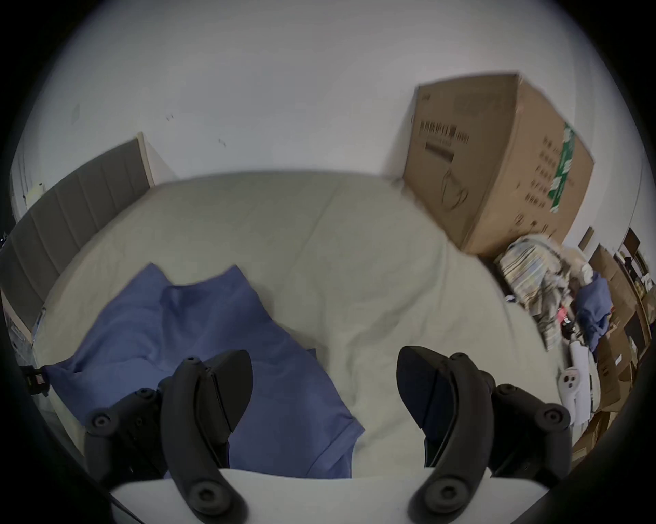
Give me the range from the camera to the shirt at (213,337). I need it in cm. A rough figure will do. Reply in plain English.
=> The camera sees the shirt at (213,337) at a depth of 24 cm.
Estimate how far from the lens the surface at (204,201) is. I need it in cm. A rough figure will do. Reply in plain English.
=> Measured from the camera, the surface at (204,201) is 59 cm away.
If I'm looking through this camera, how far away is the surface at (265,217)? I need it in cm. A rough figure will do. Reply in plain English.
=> The z-distance from the camera to the surface at (265,217) is 50 cm.
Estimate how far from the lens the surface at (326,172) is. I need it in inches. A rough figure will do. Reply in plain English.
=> Measured from the camera, the surface at (326,172) is 33 in away.
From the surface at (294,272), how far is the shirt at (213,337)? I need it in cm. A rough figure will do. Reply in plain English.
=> The surface at (294,272) and the shirt at (213,337) are 18 cm apart.
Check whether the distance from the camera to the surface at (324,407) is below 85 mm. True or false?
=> false
